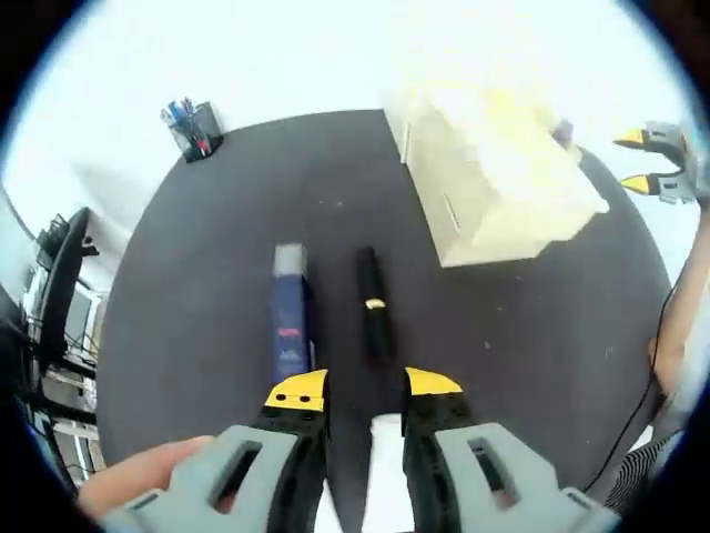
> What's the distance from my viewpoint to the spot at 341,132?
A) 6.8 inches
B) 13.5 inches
B)
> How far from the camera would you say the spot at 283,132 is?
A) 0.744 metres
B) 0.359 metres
B)
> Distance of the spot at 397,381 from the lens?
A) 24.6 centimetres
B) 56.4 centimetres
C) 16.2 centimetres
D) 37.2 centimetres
C)
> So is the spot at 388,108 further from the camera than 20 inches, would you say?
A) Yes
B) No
B)
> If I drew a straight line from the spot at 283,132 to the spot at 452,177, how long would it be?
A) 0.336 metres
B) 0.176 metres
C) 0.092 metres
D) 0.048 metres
A)
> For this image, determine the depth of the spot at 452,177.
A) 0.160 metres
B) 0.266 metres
A)
